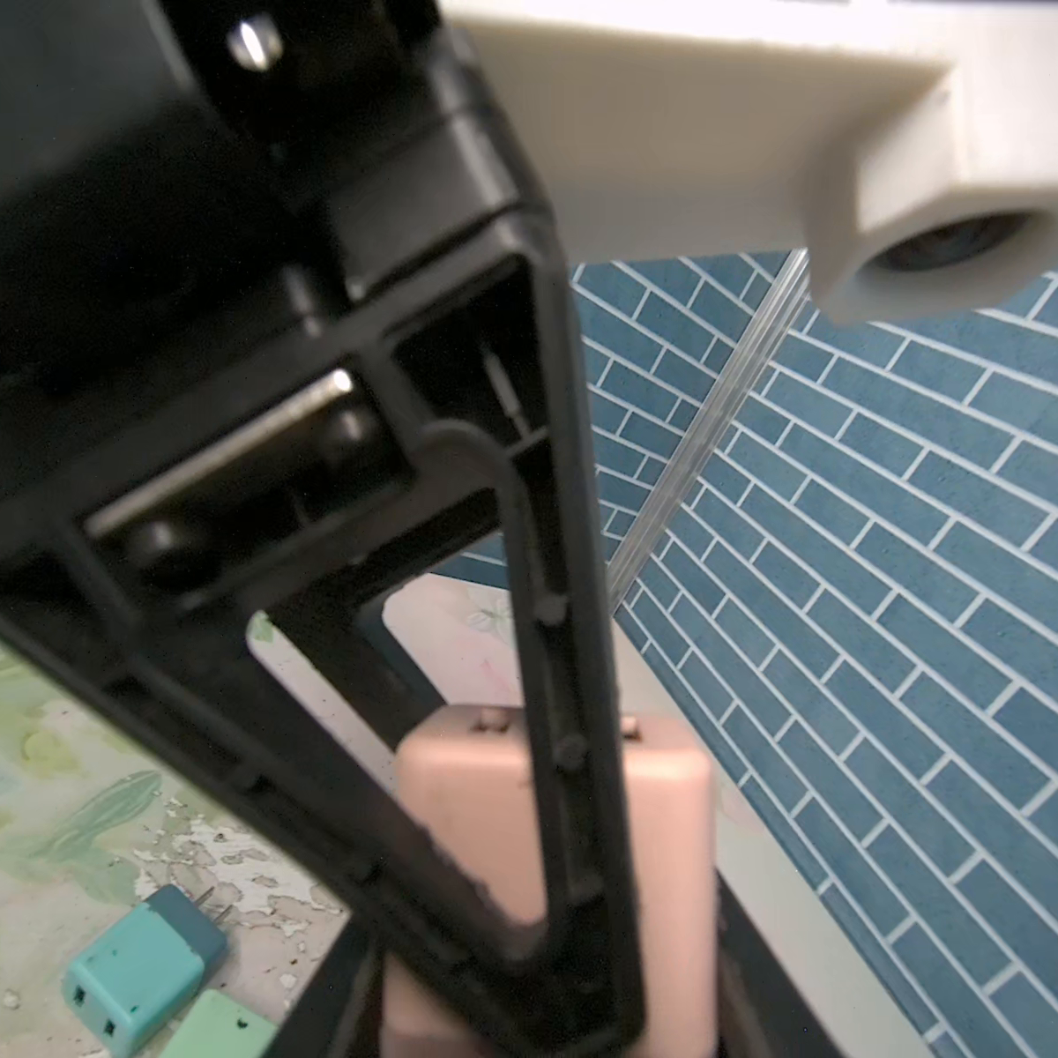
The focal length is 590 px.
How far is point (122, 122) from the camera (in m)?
0.05
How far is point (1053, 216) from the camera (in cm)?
7.6
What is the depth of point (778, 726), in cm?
66.1
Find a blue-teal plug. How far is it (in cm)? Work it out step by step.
Pixel: (137, 975)
Opposite edges: (107, 930), (180, 1007)
Size in pixels = √((180 − 107)² + (1007 − 930)²) = 106 px
Real size ≈ 4.4 cm
Distance = focal length × real size / size in pixels = 590 × 4.4 / 106 = 24.5 cm
